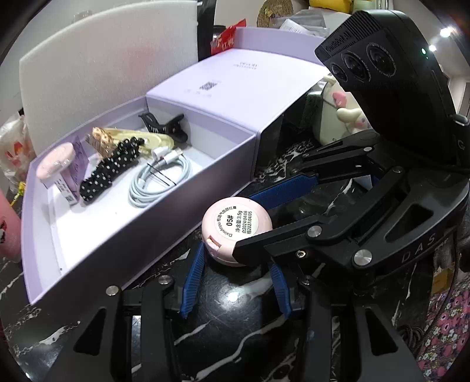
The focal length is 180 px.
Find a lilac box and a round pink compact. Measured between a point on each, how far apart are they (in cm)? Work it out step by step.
Lilac box: pixel (97, 250), depth ≈ 7.3 cm
Round pink compact: pixel (236, 231), depth ≈ 11.3 cm
Difference across the image ≈ 7.5 cm
Depth difference = 11.3 - 7.3 = 4.0 cm
Distance = sqrt(difference across the image^2 + depth difference^2) = sqrt(7.5^2 + 4.0^2) = 8.5 cm
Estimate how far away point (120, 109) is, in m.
0.209
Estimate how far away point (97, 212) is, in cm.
14.7
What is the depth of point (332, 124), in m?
0.207
